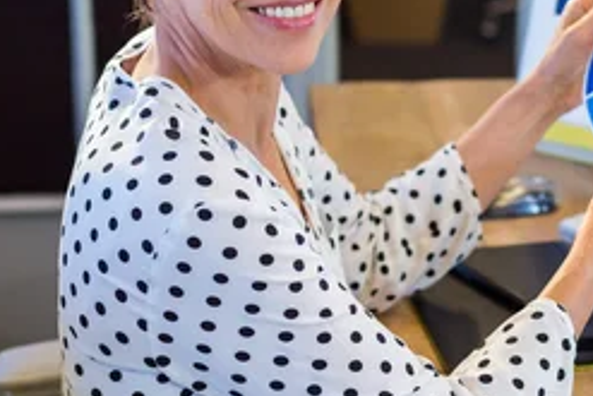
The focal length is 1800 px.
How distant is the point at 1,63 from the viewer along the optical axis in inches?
116

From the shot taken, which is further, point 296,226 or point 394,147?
point 394,147

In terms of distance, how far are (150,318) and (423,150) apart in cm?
83

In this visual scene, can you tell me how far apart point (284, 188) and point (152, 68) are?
18cm

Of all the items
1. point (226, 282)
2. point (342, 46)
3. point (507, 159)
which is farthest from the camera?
point (342, 46)

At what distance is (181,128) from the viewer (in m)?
1.44

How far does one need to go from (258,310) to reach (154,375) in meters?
0.12

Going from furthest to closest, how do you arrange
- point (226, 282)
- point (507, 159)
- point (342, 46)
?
point (342, 46), point (507, 159), point (226, 282)

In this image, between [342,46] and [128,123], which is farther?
[342,46]

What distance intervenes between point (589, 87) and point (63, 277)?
0.62 m

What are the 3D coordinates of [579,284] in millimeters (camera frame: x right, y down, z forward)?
(244, 75, 1537)

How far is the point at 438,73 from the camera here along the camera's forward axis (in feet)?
10.2

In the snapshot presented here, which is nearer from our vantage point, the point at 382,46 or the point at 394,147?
the point at 394,147

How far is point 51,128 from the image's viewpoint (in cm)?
301

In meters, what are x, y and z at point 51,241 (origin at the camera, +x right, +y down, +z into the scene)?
(-0.40, 0.07, 3.00)

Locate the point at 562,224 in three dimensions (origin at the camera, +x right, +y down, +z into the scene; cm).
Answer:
(28, 3, 189)

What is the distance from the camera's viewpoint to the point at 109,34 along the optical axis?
9.77 feet

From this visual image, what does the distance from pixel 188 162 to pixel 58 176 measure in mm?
1655

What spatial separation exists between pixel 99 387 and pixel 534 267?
0.52 metres

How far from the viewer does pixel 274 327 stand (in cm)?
138

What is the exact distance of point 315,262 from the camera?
1.40m

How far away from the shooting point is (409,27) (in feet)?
10.2

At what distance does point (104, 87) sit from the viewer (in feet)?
5.13
